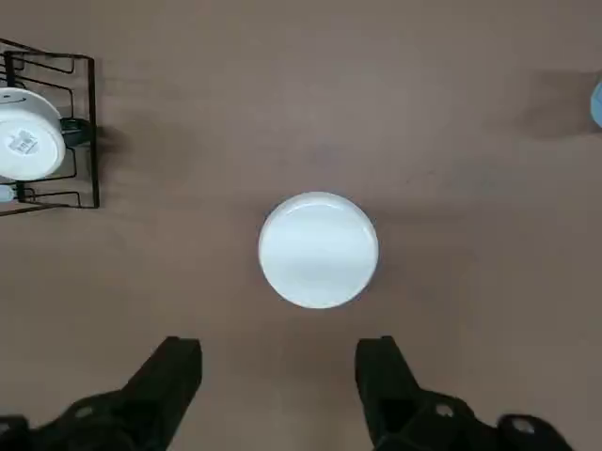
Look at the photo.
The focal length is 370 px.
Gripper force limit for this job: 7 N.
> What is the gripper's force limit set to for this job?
7 N
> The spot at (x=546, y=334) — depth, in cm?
55.5
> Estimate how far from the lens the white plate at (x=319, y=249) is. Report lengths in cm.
52.8
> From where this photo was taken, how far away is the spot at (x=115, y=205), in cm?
57.6
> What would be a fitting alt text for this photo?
A round white object on a plain brown surface, with open black gripper jaws below and a black wire rack at the left.
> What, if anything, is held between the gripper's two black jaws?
The gripper isn't holding anything; its jaws are open and empty.
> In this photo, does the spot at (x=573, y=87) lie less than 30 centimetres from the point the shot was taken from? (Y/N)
N.
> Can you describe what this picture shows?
A camera looks down on a brown surface with a round white object near the middle, a black wire rack holding a white item at the left, a bit of something blue at the right edge, and two dark gripper jaws at the bottom.
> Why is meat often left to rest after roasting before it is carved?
Resting helps the meat keep more of its juices when it is cut.
